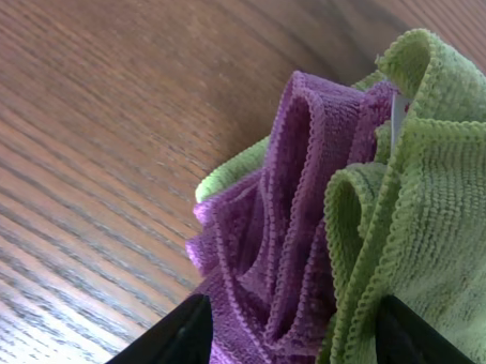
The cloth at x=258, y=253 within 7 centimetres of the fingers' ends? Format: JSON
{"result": true}
